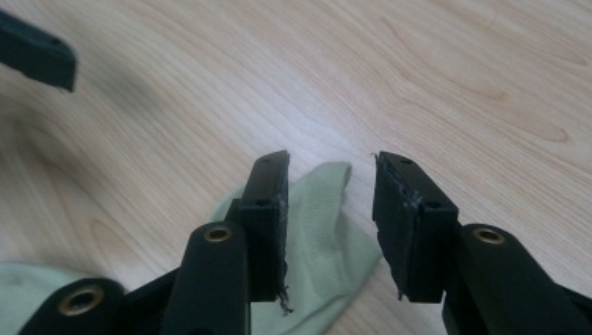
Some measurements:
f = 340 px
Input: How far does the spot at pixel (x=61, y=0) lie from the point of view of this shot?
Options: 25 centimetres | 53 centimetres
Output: 25 centimetres
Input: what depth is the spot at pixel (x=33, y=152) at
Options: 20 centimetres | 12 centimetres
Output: 20 centimetres
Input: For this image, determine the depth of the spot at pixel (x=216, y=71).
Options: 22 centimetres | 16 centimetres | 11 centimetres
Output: 22 centimetres
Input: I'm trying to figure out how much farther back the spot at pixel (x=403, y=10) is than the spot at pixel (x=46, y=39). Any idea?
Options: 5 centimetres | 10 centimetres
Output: 10 centimetres
